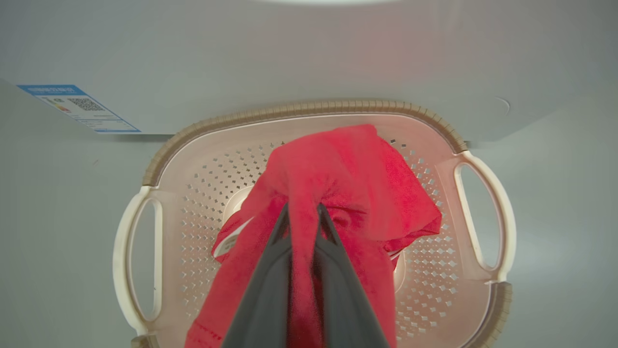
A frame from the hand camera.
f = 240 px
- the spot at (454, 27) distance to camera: 156 mm
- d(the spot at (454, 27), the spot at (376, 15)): 55 mm
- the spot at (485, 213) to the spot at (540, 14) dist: 348 mm
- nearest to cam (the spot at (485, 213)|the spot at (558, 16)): The spot at (558, 16)
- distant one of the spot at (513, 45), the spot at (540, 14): The spot at (513, 45)
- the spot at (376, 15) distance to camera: 154 mm
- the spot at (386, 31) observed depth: 165 mm
